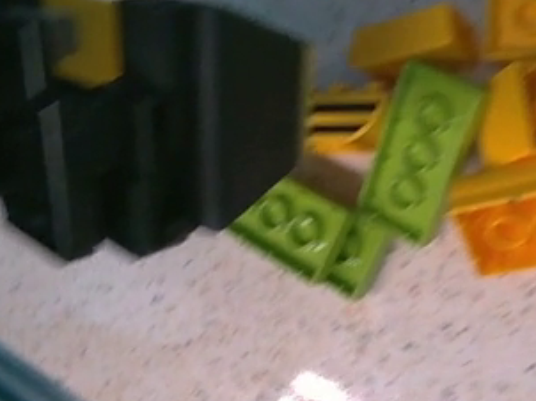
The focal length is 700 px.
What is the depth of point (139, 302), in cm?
34.9
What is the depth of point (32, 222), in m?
0.174
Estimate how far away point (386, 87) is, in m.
0.260
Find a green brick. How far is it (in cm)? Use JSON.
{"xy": [437, 107], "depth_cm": 25.4}
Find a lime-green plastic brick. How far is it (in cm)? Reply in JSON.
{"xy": [300, 228], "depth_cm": 28.0}
